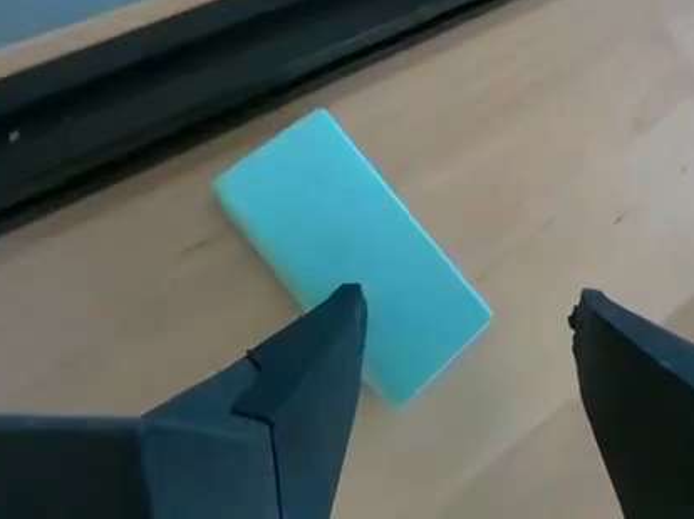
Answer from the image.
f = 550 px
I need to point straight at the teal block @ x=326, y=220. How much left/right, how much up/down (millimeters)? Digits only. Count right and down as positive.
(-29, -17)

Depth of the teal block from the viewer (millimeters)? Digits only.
116

